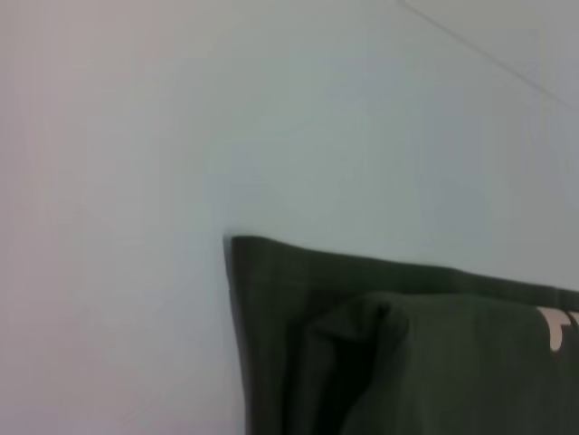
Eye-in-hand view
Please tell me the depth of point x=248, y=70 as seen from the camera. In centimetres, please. Roughly 26.7 centimetres.
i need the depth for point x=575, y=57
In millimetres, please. Maybe 531 millimetres.
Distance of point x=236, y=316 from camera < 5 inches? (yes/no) No
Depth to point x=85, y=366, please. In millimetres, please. 178 millimetres or so.
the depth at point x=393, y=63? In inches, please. Looks like 13.5 inches.
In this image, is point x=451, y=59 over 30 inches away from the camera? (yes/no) No
